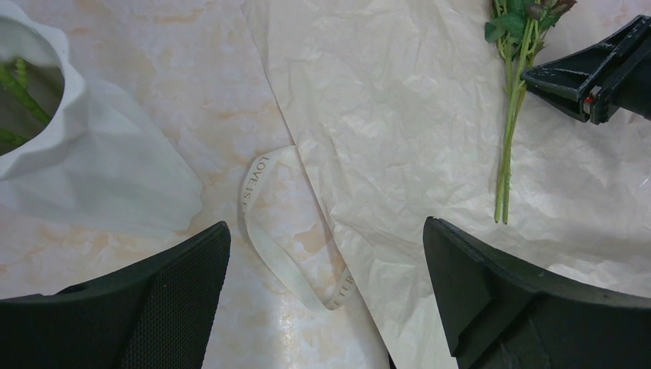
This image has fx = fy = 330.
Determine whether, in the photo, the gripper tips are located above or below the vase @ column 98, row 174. Below.
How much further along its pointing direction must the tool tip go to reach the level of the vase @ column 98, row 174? Approx. 0.8 inches.
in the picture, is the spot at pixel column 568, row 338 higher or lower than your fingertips Lower.
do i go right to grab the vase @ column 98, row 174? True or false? False.
